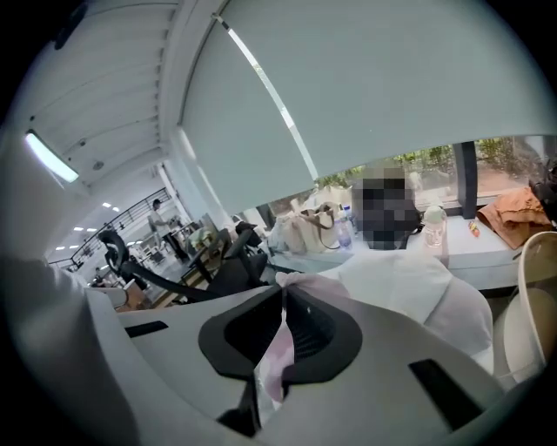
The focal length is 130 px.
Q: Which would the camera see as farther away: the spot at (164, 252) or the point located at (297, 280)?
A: spot at (164, 252)
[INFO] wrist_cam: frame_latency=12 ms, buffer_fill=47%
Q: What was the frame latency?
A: 12 ms
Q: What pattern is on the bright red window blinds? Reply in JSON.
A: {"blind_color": "pale grey-green, not bright red", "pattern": "none, they look plain"}
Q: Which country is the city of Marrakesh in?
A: Marrakesh is in Morocco.
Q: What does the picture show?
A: A fisheye view of a bright indoor space with a person in white whose face is pixelated, a window ledge holding bags and bottles, and large pale blinds, with gripper parts in the foreground.
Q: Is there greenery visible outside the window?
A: Yes, green plants can be seen through the window.
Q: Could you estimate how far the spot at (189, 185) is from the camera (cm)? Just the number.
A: 203.1
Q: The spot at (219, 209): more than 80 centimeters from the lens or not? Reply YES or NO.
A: YES
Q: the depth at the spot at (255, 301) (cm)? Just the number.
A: 7.7
